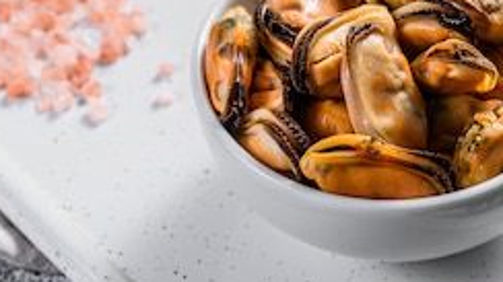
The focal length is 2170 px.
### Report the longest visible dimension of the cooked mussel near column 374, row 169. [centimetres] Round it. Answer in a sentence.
End to end, the cooked mussel near column 374, row 169 spans about 4 cm.

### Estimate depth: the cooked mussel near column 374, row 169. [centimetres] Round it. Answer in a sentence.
The depth at the cooked mussel near column 374, row 169 is 62 cm.

